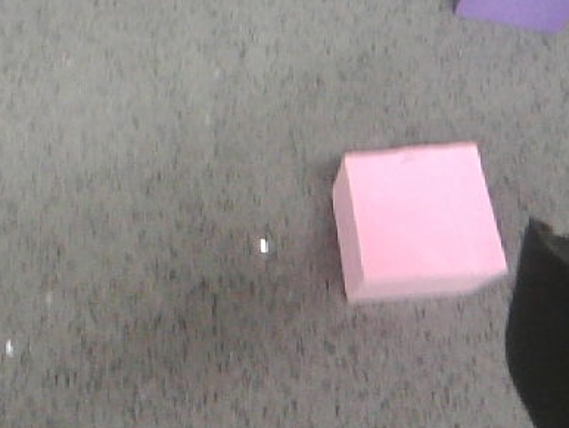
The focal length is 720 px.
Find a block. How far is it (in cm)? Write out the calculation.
Pixel: (416, 226)
Edges: (412, 148), (425, 294)
Size in pixels = √((425 − 412)² + (294 − 148)²) = 147 px
Actual size ≈ 6.8 cm
Depth = focal length × actual size / size in pixels = 720 × 6.8 / 147 = 33.3 cm
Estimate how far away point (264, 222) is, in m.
0.382
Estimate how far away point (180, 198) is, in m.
0.388
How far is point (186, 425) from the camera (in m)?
0.344
